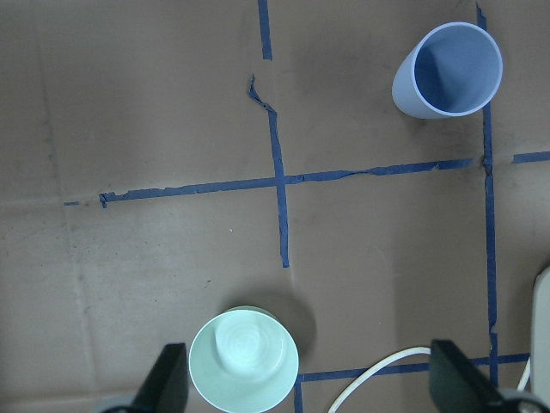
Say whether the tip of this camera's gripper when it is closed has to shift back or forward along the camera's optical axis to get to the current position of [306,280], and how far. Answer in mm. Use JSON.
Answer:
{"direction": "forward", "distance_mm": 309}

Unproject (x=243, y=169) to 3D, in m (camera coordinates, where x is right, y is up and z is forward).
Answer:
(-0.038, 0.042, 0.455)

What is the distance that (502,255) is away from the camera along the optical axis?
465 mm

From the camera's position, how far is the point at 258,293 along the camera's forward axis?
0.471 metres

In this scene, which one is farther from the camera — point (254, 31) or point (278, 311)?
point (278, 311)

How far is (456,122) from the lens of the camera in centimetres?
44.9

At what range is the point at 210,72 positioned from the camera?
1.450 feet

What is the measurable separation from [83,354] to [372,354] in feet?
1.139

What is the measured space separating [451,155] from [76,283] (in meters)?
0.459

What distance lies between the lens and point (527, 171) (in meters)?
0.454

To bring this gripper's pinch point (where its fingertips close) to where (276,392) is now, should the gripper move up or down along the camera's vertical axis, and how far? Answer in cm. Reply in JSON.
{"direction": "down", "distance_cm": 15.3}

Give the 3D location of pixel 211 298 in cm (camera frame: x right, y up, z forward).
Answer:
(-7.7, -10.8, 47.2)

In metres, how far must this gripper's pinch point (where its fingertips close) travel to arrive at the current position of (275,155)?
0.315

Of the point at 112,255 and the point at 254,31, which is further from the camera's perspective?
the point at 112,255

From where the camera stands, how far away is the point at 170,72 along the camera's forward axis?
0.442 m

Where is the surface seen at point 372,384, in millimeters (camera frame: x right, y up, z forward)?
(116, -215, 483)

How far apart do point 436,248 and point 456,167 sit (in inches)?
3.75

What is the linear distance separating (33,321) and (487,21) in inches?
24.57

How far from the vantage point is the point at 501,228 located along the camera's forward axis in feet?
1.515

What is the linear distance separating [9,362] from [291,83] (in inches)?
18.64

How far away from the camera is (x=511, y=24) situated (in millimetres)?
437

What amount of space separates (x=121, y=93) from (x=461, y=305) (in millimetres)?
461

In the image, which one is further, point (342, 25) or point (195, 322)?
point (195, 322)

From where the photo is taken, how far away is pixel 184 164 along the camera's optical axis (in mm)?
454

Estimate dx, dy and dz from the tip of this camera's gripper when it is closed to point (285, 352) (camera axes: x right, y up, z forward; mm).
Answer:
(-1, -113, 308)
